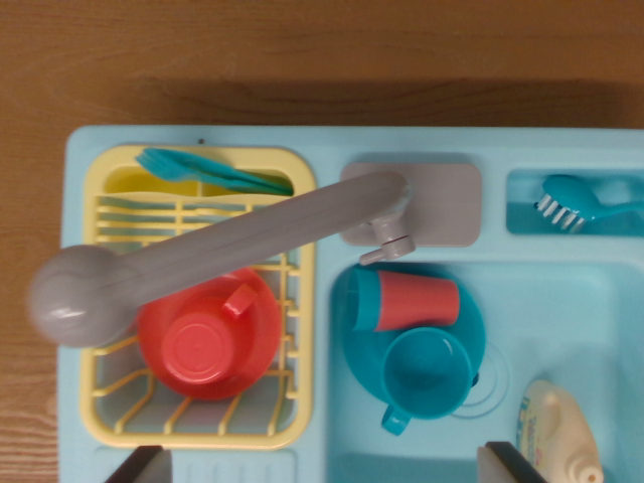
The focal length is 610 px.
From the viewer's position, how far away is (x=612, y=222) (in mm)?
394

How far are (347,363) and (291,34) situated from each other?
0.26 meters

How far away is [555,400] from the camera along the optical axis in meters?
0.39

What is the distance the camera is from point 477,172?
1.169ft

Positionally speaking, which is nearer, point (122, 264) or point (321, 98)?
point (122, 264)

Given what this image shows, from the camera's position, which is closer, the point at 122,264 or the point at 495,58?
the point at 122,264

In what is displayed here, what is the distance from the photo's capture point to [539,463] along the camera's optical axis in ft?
1.22

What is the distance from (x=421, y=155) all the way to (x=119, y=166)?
18.4 centimetres

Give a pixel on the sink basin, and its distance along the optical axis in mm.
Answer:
[564,312], 433 mm

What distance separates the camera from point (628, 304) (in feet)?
1.34

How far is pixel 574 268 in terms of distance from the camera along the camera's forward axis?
42.7 cm

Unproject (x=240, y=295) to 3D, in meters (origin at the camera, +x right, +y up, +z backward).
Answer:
(-0.055, -0.031, -0.396)

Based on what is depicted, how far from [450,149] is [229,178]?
134 mm

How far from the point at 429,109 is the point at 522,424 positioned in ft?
0.78

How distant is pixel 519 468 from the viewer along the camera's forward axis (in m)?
0.13

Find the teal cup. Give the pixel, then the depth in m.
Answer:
[428, 374], 0.432 m

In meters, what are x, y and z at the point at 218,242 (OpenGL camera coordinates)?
(-0.035, 0.002, -0.201)

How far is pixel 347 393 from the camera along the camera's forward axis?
0.43m

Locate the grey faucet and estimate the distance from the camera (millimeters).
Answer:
(231,252), 202 millimeters

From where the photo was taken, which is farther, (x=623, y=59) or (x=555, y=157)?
(x=623, y=59)
